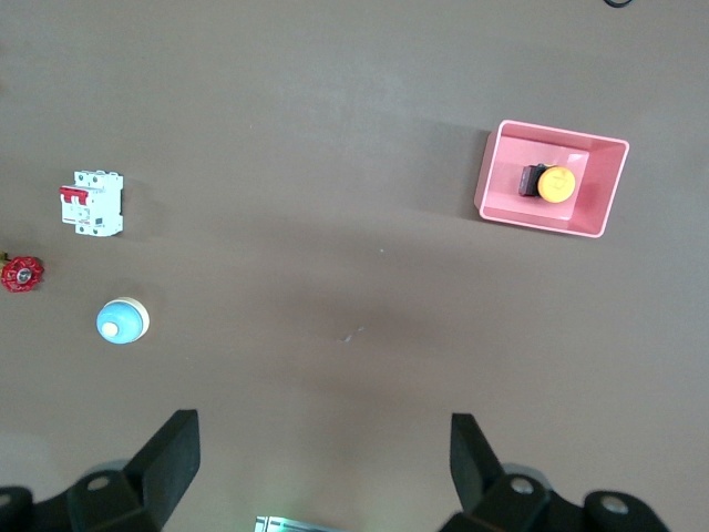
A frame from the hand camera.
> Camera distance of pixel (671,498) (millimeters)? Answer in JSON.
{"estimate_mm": 645}
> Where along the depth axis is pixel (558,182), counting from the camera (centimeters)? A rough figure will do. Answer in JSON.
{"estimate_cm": 47}
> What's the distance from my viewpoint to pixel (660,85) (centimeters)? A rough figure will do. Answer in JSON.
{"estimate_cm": 51}
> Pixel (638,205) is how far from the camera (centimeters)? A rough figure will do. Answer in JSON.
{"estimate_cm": 55}
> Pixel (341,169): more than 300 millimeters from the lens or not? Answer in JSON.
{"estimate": true}
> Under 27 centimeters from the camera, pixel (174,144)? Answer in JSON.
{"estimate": false}
